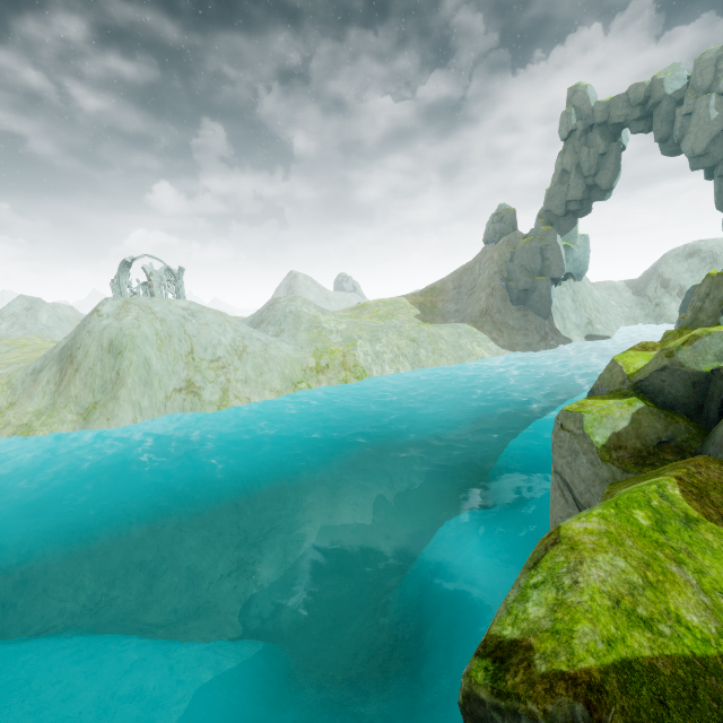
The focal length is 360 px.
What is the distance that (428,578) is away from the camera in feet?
45.6

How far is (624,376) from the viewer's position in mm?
10977

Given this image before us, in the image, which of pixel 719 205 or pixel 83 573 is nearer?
pixel 83 573

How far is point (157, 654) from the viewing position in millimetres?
10789

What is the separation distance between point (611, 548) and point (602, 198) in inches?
2077

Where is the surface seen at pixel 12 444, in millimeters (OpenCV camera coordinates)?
(-22640, 5394, 23484)

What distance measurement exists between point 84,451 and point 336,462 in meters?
16.5

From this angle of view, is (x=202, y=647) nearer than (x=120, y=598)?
Yes

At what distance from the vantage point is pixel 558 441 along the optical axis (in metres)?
10.5

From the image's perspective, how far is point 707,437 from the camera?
8391 millimetres

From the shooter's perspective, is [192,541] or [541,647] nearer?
[541,647]

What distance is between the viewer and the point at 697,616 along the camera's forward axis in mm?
3783

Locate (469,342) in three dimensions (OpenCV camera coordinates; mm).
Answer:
(12273, -2121, 41125)

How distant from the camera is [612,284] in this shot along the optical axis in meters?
66.5

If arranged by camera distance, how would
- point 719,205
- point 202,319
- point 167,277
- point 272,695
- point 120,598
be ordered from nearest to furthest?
point 272,695
point 120,598
point 202,319
point 719,205
point 167,277

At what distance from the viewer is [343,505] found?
23.3 meters

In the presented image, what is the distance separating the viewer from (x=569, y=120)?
43.6m

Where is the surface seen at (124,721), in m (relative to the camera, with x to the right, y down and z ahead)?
(-5.86, 8.91, 8.95)

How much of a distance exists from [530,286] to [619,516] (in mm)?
45473

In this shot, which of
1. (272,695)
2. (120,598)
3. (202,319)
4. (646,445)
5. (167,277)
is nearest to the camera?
(646,445)

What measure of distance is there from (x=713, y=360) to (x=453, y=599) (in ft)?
33.0

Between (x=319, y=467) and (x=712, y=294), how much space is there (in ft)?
72.6

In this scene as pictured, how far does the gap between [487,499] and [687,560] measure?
1771 cm
